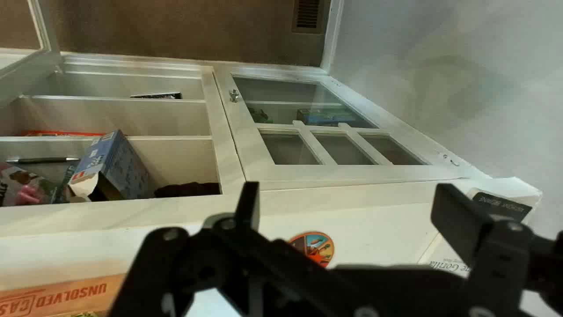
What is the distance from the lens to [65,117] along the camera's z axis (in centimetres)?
93.7

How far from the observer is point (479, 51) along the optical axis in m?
0.723

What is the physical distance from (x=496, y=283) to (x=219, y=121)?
78.2 centimetres

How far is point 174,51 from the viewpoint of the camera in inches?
51.01

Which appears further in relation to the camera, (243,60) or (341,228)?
(243,60)

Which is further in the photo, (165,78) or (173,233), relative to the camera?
(165,78)

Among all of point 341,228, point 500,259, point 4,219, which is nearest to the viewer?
point 500,259

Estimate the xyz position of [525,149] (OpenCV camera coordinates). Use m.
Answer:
(0.468, -0.021, 0.626)

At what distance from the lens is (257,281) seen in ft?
0.311

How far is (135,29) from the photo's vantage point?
122.2 centimetres

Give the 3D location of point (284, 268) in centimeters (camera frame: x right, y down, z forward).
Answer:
(0.0, 2.9, 8.6)

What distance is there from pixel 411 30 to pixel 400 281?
1.000m

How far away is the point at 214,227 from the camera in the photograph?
11.4cm

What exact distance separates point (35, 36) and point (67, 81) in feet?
0.656

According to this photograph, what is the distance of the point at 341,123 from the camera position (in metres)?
0.897

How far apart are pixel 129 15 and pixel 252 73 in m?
0.492

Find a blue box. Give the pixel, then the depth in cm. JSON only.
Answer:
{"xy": [121, 160], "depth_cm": 66.0}

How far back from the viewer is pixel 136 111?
0.983m
